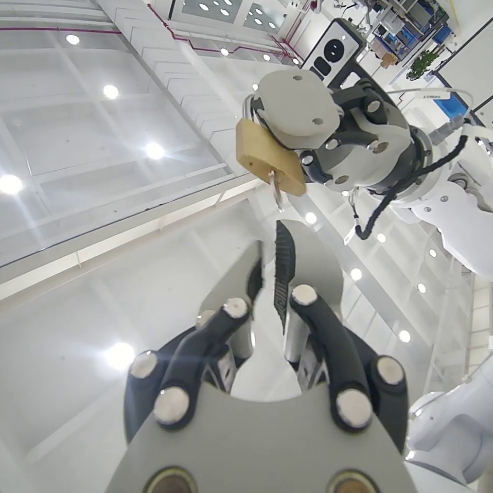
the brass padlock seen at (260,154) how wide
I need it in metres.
0.023 metres
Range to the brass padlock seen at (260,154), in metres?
0.135 metres
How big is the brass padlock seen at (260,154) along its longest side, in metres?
0.052 metres
